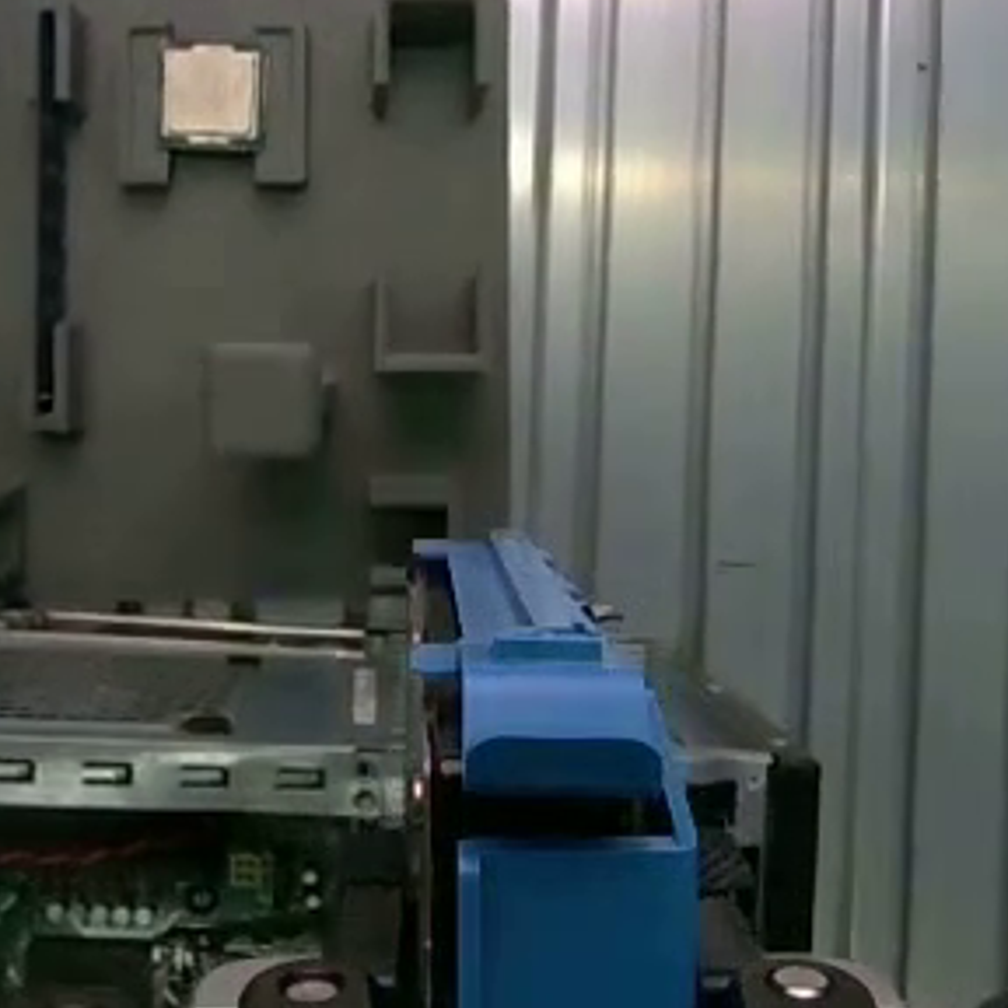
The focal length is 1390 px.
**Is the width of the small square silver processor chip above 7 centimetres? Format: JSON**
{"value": false}

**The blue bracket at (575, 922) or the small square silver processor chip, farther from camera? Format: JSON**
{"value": "small square silver processor chip"}

